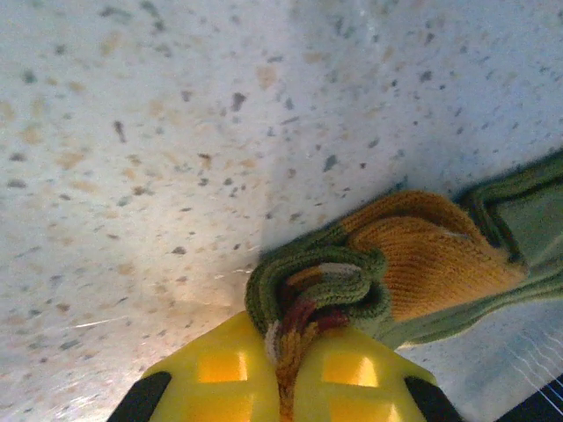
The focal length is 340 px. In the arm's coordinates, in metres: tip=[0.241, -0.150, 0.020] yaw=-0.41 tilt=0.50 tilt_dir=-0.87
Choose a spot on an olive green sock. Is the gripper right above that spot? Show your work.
Olive green sock: pixel (422, 255)
Where the gripper would land: (267, 301)
Error right in the image ≈ 0.041 m
Error up in the image ≈ 0.016 m
Image right, in the arm's axes = (cos(yaw), sin(yaw)) = (cos(-0.41), sin(-0.41)) = (0.917, -0.399)
Image up, in the arm's axes = (-sin(yaw), cos(yaw)) = (0.399, 0.917)
Move = error right × image right + error up × image up = 0.041 × (0.917, -0.399) + 0.016 × (0.399, 0.917) = (0.044, -0.002) m
New position = tip + move = (0.241, -0.150) + (0.044, -0.002) = (0.285, -0.152) m
Distance to move = √(0.044² + (-0.002)²) = 0.044 m
Lined up (within 0.02 m)? 0.044 ≥ 0.02, so no
